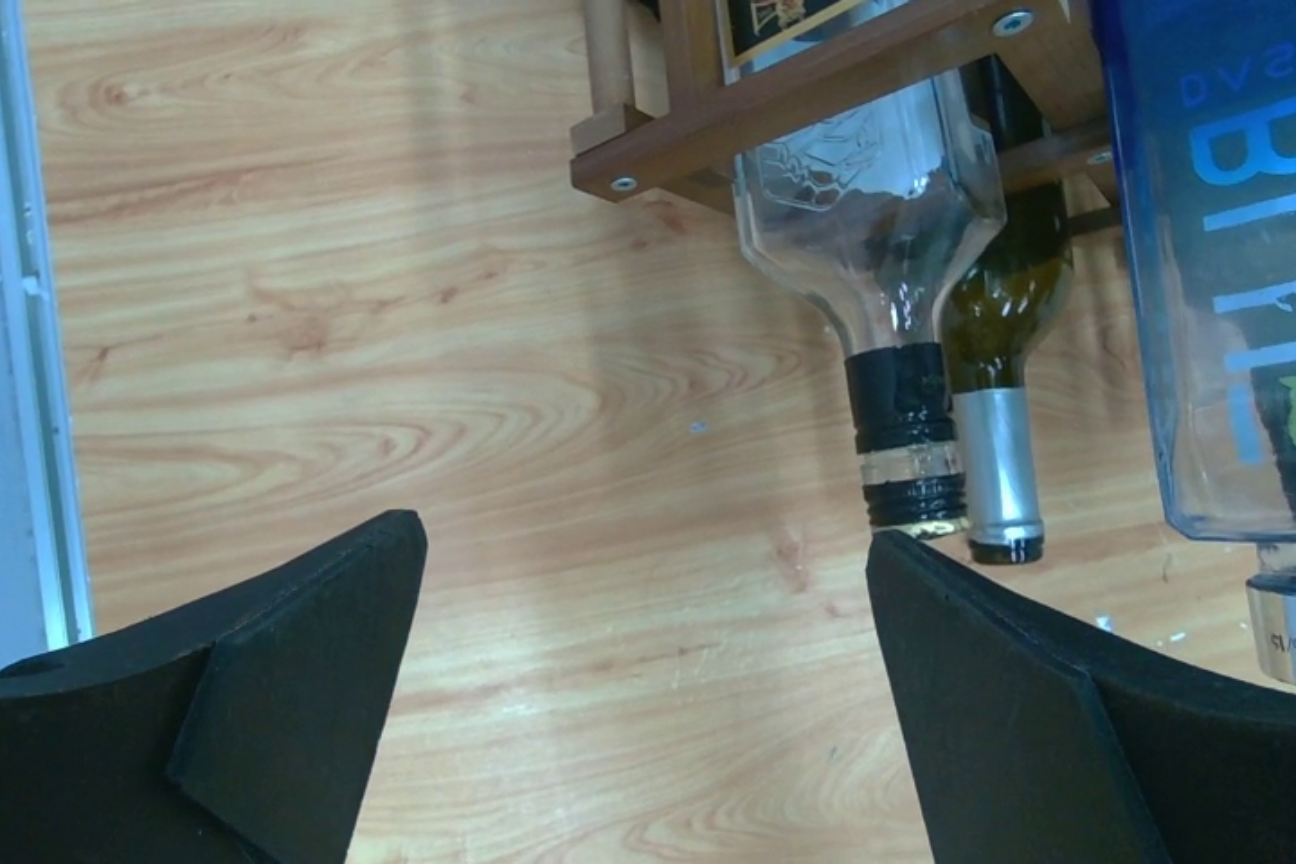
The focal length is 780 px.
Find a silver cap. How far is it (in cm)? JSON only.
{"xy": [999, 452], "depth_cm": 30.0}
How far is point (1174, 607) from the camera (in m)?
0.399
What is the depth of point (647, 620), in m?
0.372
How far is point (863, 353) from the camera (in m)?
0.225
